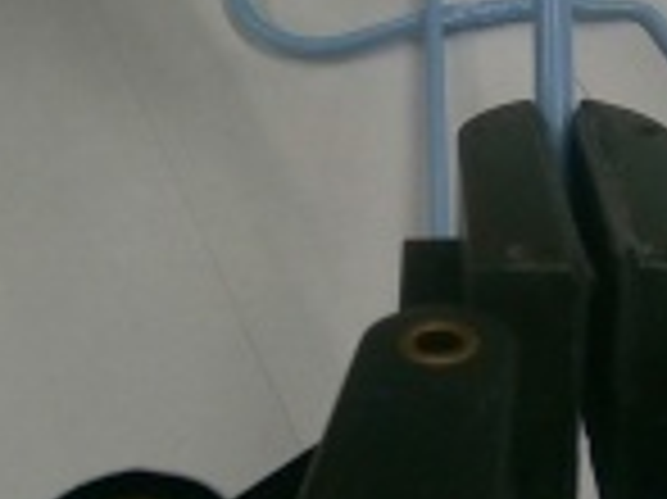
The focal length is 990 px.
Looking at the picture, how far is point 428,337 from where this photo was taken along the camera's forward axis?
7.4 cm

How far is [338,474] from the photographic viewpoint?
61 millimetres

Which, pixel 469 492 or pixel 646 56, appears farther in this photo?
pixel 646 56

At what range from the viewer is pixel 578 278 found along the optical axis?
7.6cm

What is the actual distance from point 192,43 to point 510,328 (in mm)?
186

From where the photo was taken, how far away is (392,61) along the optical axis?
23.3cm

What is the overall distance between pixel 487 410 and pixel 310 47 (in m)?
0.18

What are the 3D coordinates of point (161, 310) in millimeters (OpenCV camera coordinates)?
(-35, 12, 215)

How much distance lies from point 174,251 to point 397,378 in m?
0.16

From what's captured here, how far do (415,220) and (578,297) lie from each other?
0.14 m

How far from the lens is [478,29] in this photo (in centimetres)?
23.3

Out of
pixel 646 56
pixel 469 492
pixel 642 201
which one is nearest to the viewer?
pixel 469 492

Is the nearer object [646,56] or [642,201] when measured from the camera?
[642,201]

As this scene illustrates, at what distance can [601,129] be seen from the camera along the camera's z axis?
0.328ft

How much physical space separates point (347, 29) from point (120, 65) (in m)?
0.06

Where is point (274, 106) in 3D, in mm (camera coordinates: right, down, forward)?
(-13, -34, 232)

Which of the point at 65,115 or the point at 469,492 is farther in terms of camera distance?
the point at 65,115

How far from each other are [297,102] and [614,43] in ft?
0.25

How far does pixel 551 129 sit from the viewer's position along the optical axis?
0.11m

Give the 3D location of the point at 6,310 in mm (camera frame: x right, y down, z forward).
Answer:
(-67, 12, 221)

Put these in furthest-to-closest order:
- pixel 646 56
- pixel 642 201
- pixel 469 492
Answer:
pixel 646 56
pixel 642 201
pixel 469 492

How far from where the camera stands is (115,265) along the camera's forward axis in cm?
22.1

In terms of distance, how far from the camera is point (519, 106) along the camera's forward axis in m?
0.11
